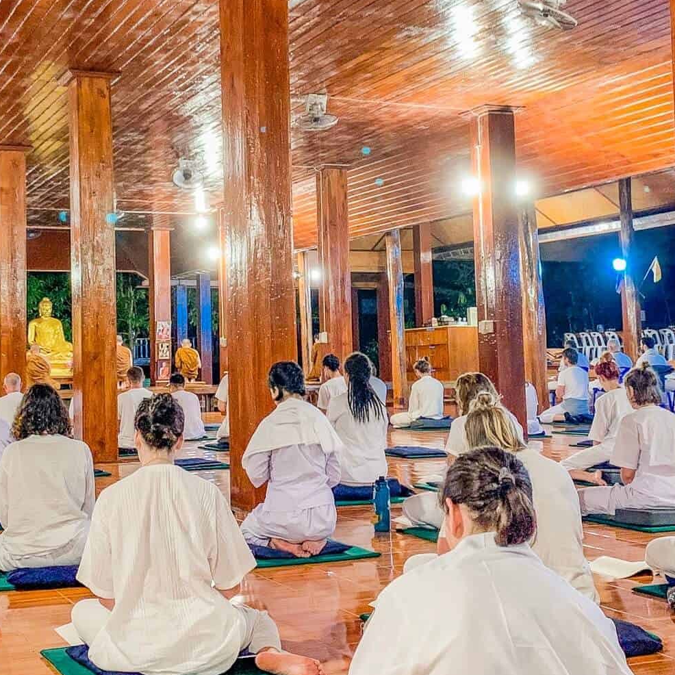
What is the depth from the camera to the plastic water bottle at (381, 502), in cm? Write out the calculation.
Edges: (382, 478), (381, 533)
Physical size parallel to the image plane ≈ 33.6 cm
Apparent size = √((382 - 381)² + (533 - 478)²) = 55 px
Focal length ≈ 1180 px
Depth = focal length × physical size / apparent size = 1180 × 33.6 / 55 = 720.9 cm
